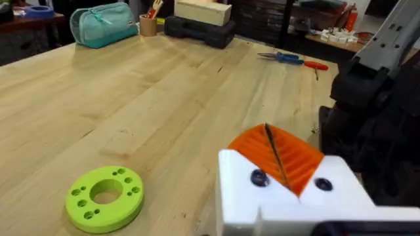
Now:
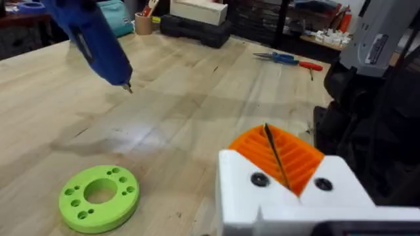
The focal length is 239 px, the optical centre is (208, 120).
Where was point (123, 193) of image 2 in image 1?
[129, 194]
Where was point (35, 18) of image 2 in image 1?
[42, 22]
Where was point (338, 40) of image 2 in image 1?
[344, 39]
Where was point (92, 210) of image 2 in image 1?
[98, 210]
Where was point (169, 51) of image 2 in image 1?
[174, 52]
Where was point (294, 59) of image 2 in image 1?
[299, 58]
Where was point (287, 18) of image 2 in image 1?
[292, 17]
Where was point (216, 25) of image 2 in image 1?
[220, 26]
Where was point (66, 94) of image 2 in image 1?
[72, 96]
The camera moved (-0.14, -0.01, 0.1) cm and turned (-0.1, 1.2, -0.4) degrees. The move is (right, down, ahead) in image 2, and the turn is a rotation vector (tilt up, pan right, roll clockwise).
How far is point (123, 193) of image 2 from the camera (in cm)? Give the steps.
Same point in image 1: (129, 194)
Lens distortion: small
With the camera's turn undone = (129, 194) rotated by (0.1, -1.2, 0.4) degrees = (123, 194)
Shift in y = 194 - 193 = 1 px, too small to triangulate
Depth by eye ~ 29.8 cm
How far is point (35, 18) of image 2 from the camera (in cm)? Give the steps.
Same point in image 1: (42, 22)
Lens distortion: small
With the camera's turn undone = (42, 22) rotated by (0.1, -1.2, 0.4) degrees = (35, 19)
Shift in y = 19 - 18 = 1 px, too small to triangulate
Depth by eye ~ 109.6 cm
